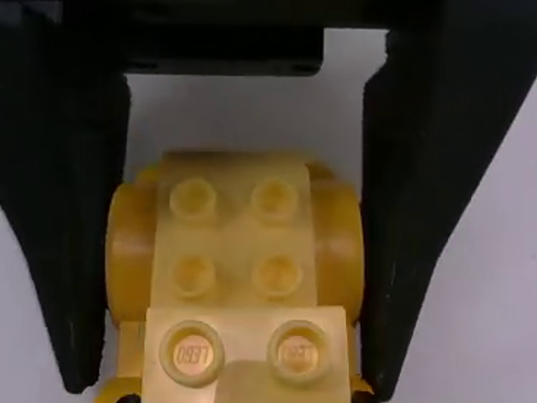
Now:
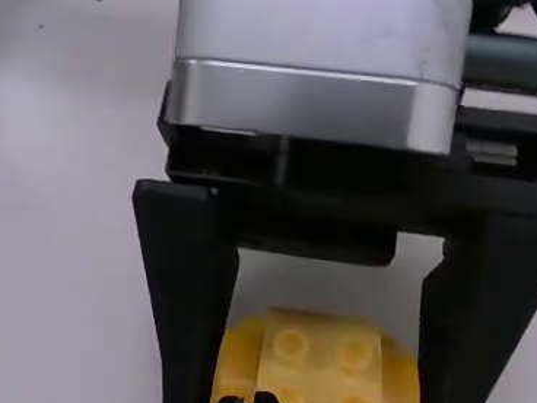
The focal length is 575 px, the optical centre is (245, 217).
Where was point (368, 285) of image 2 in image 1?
[293, 97]
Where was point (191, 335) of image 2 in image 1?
[53, 209]
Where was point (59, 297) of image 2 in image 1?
out of view
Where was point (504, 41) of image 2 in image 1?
moved
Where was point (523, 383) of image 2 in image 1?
[472, 197]
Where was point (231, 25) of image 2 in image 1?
out of view
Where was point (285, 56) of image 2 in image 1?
out of view
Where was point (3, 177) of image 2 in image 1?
out of view
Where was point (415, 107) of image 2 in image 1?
out of view
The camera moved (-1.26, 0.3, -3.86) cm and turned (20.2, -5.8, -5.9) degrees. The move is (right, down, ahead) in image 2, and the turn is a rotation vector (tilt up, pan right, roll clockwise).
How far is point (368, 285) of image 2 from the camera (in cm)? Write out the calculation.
Match in image 1: (293, 97)
Lens distortion: small
Corrected for the turn = (293, 97) rotated by (-20.2, 5.8, 5.9) degrees = (354, 310)
Parallax in y = 310 − 285 = 25 px
Pixels from centre = 310 − 217 = 93 px
Depth = (focal length × move down − pixels from centre × move ahead) ÷ parallax = (575 × 0.3 − 93 × (-3.86)) ÷ 25 = (172.5 − (-358.98)) ÷ 25 = 531.48 ÷ 25 = 21.3 cm
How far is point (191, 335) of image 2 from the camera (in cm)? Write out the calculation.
Match in image 1: (53, 209)
Lens distortion: small
Corrected for the turn = (53, 209) rotated by (-20.2, 5.8, 5.9) degrees = (99, 399)
Parallax in x = 99 − 191 = -92 px
Pixels from centre = 99 − 245 = -146 px
Depth = (focal length × move right − pixels from centre × move ahead) ÷ parallax = (575 × (-1.26) − (-146) × (-3.86)) ÷ (-92) = (-724.5 − 563.56) ÷ (-92) = -1288.06 ÷ (-92) = 14.0 cm
